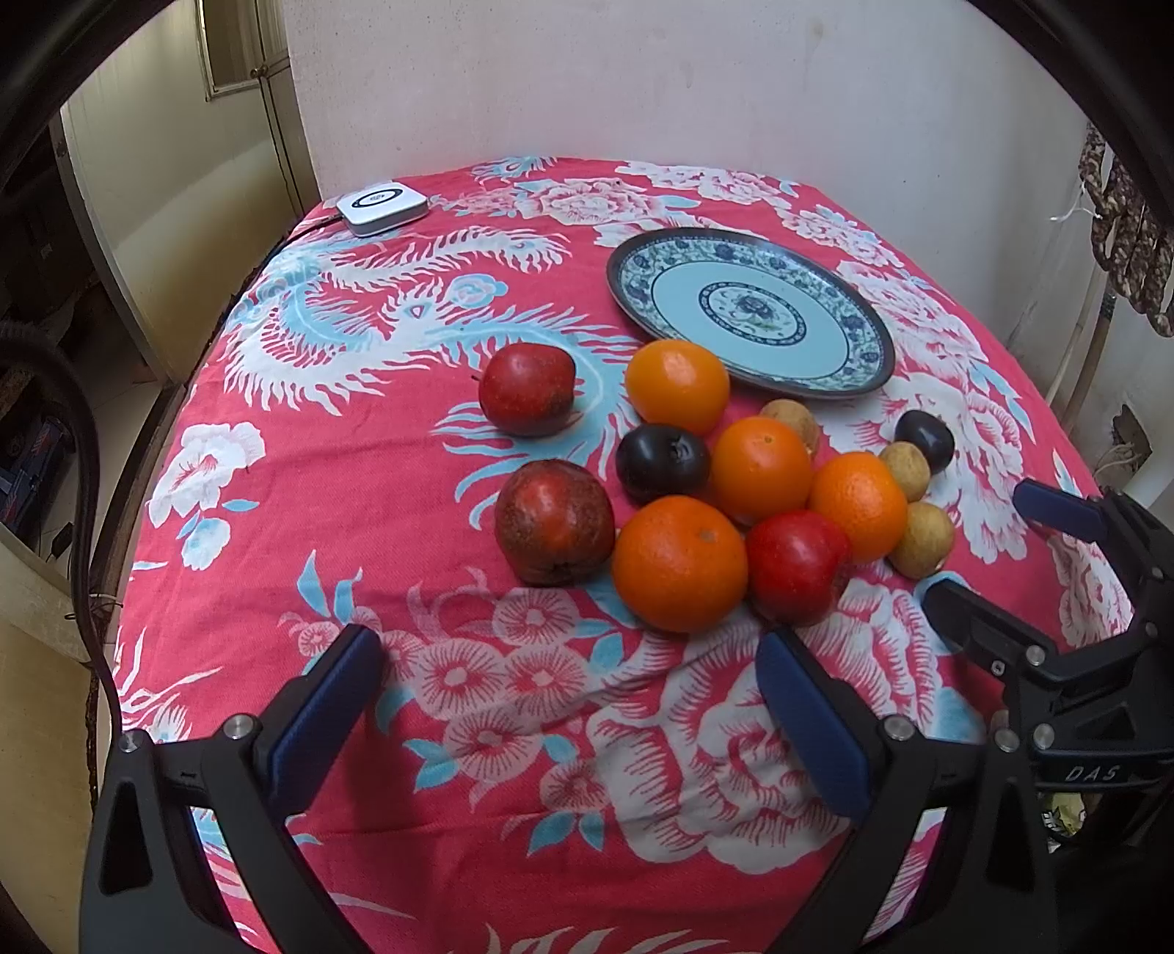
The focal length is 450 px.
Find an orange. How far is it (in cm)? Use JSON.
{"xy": [679, 561], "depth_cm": 9.6}
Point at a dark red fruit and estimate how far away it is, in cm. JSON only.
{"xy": [556, 521], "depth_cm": 10.3}
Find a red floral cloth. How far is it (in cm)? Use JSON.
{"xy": [556, 776], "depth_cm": 9.2}
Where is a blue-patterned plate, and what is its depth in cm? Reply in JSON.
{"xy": [789, 329], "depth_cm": 18.6}
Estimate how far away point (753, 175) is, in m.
0.369
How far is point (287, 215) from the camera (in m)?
1.502
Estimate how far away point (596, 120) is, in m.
0.316
